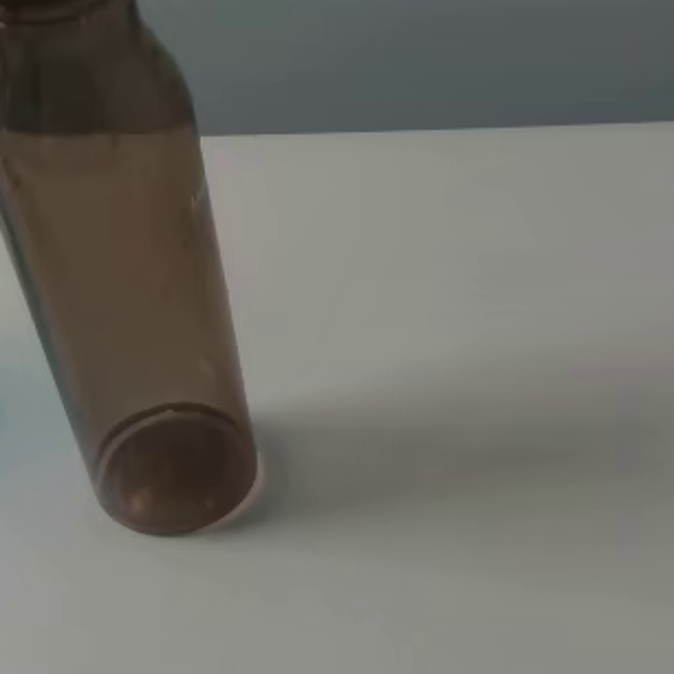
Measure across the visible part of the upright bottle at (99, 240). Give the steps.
True size: about 5.8 cm
Edges: (14, 260), (212, 215)
Apparent size = sqrt((212 - 14)^2 + (260 - 215)^2) = 203 px
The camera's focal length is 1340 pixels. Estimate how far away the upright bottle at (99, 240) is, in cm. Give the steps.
Depth = focal length * true size / apparent size = 1340 * 5.8 / 203 = 38.3 cm
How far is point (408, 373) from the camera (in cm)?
53.9
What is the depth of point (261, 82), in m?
0.761
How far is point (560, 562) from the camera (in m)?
0.473
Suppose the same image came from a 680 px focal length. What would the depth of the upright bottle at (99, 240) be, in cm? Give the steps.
Depth = focal length * true size / apparent size = 680 * 5.8 / 203 = 19.4 cm
